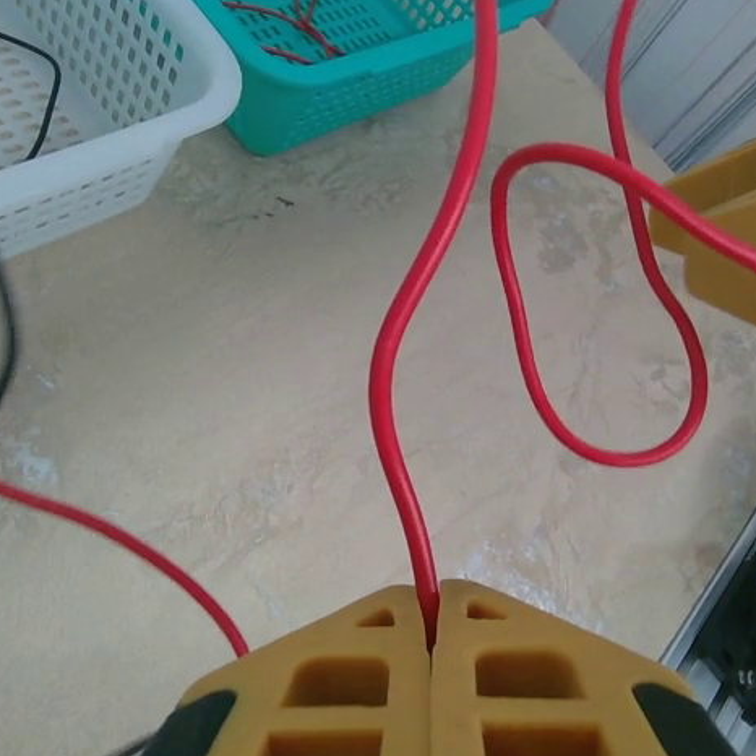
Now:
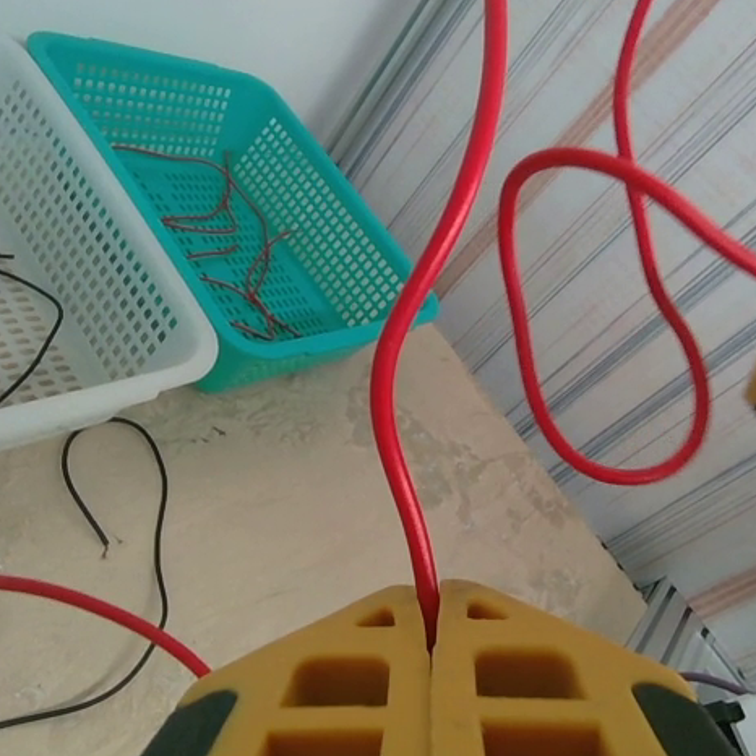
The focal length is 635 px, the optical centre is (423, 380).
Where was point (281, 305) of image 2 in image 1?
[345, 32]
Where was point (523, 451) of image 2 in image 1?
hidden
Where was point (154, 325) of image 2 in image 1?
[160, 61]
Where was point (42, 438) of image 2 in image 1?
[65, 229]
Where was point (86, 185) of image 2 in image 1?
out of view
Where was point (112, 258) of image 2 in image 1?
out of view
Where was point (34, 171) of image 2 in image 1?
out of view
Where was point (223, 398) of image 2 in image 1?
[285, 160]
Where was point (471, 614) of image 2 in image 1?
on the gripper
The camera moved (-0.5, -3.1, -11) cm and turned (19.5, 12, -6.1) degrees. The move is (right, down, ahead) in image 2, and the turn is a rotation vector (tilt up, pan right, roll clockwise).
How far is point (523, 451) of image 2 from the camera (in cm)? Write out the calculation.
Same point in image 1: hidden, so can't triangulate
Estimated depth: about 76.0 cm
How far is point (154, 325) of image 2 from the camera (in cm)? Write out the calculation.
Same point in image 1: (160, 61)
Lens distortion: small
Without the rotation = (160, 61) rotated by (-19.5, -12, 6.1) degrees = (54, 250)
Disparity in x = 54 - 154 = -100 px
Pixels from centre = 54 - 423 = -369 px
Depth = (focal length * move right - pixels from centre * move ahead) / disparity = (635 * (-0.5) - (-369) * (-11)) / (-100) = (-317.5 - 4059) / (-100) = -4376.5 / (-100) = 43.8 cm
